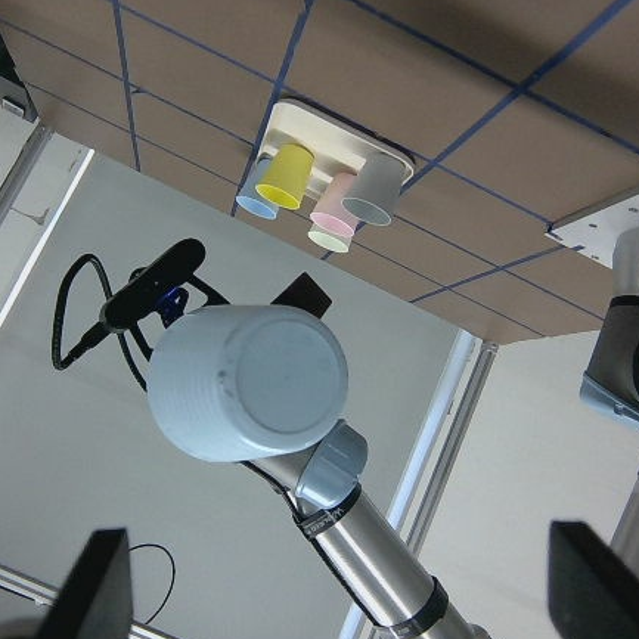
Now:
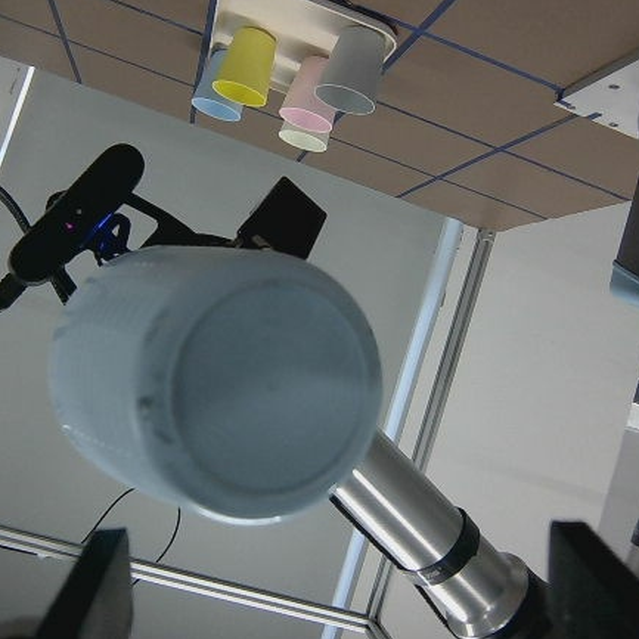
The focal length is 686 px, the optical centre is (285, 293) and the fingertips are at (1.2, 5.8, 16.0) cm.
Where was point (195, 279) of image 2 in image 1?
[252, 309]
